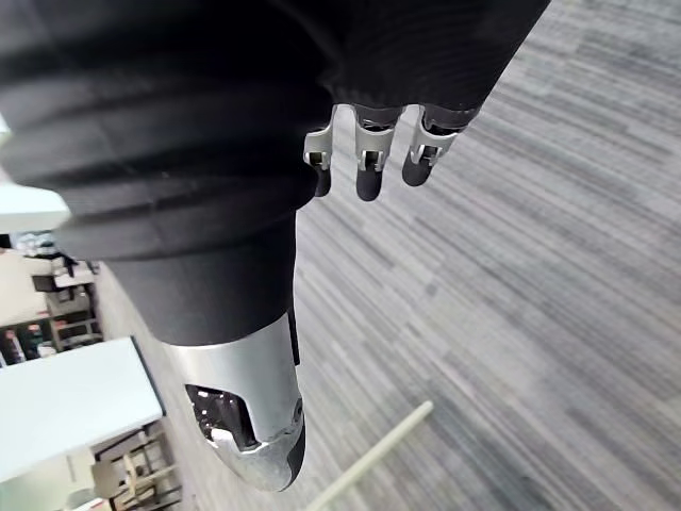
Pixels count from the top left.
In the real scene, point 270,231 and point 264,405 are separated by 4.4 centimetres, point to point.
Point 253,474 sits 8.8 centimetres from the camera.
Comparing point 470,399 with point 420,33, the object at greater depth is point 470,399.
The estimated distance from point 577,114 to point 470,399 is 59.0 centimetres.
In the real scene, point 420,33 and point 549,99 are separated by 63.1 centimetres, point to point.
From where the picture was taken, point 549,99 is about 53.3 centimetres away.
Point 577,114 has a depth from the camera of 51.0 centimetres.
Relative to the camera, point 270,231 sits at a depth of 6.1 centimetres.
